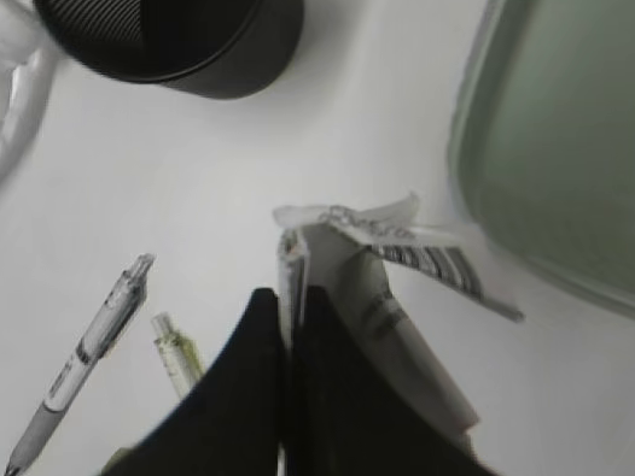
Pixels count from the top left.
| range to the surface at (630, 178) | 27.5 centimeters |
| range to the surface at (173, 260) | 30.2 centimeters |
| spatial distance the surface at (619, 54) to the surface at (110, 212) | 25.1 centimeters |
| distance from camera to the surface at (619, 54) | 26.4 centimeters |
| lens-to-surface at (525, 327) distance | 29.1 centimeters |
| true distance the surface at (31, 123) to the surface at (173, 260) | 10.0 centimeters |
